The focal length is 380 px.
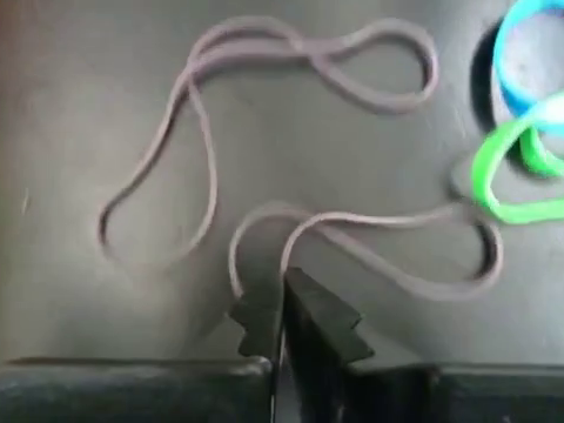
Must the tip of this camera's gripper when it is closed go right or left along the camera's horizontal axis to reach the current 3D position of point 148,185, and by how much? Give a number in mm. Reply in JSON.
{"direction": "left", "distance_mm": 41}

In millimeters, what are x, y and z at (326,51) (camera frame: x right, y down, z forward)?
(14, -53, 127)

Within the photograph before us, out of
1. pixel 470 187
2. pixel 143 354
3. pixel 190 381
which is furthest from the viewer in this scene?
pixel 470 187

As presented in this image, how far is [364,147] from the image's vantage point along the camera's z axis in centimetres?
12.4

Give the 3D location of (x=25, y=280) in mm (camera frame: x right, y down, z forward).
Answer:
(-75, 20, 104)

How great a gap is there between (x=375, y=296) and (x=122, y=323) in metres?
0.075

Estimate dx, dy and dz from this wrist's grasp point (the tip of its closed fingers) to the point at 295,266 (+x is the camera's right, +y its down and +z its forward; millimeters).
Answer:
(3, -4, 5)

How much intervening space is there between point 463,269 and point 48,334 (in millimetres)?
125

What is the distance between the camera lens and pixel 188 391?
0.034m

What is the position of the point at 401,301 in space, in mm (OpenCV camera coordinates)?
(36, 27, 117)

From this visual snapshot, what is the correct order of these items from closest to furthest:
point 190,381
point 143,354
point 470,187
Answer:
1. point 190,381
2. point 143,354
3. point 470,187

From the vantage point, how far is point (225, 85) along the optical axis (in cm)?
12.1

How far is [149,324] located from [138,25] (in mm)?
95

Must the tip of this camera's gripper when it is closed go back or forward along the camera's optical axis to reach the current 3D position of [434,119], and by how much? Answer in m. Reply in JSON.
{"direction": "forward", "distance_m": 0.019}

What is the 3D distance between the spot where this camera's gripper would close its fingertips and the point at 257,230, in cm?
1.7

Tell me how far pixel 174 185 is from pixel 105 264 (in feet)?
0.103

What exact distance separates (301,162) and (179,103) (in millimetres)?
43

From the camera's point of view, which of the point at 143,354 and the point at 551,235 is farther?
the point at 551,235

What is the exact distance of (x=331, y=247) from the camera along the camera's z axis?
0.385ft

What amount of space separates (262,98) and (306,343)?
78 mm

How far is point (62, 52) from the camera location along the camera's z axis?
116 millimetres

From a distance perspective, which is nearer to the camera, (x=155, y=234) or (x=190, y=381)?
(x=190, y=381)

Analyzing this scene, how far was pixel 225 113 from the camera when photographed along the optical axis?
0.393 ft

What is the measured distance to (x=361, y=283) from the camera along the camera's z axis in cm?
11.7

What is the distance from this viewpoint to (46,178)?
0.110m

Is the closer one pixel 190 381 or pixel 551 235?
pixel 190 381

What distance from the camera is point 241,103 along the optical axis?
0.121m
